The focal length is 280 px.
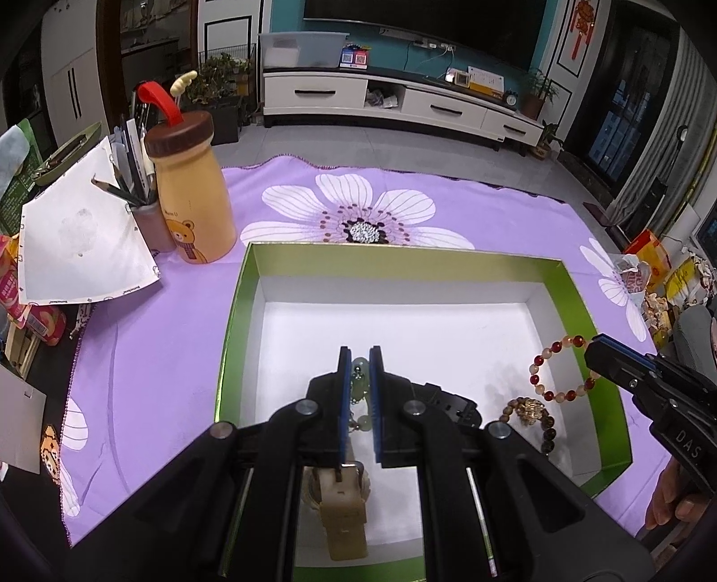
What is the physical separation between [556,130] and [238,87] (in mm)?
2669

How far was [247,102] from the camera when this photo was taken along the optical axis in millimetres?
1380

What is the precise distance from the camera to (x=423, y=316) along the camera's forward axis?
9.51 inches

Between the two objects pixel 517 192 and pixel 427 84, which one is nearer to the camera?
pixel 517 192

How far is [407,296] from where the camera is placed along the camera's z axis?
23.5cm

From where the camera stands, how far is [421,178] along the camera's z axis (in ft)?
1.309

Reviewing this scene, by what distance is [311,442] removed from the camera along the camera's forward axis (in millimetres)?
68

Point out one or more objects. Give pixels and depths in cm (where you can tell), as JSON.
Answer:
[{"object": "pencil cup", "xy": [149, 223], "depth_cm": 21.1}, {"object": "green box", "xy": [578, 305], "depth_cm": 19.0}, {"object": "pale green jade bead string", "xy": [358, 381]}, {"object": "tan bear bottle", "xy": [191, 192], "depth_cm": 19.2}, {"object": "white paper sheet", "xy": [85, 241]}, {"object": "beige watch", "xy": [342, 514], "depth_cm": 9.7}]

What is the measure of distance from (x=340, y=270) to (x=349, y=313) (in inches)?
1.89

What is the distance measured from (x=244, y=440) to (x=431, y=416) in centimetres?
5.7

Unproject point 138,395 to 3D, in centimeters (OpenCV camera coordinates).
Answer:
(-18.0, 9.2, 15.7)

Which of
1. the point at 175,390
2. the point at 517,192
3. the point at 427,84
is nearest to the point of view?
the point at 175,390

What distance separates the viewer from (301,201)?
323mm

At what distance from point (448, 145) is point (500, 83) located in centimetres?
81.3

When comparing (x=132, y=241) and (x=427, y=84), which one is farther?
(x=427, y=84)

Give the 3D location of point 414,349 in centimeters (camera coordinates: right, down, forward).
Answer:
(4.7, 5.5, 22.2)

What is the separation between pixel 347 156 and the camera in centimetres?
131.1

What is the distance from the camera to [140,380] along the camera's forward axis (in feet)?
0.541
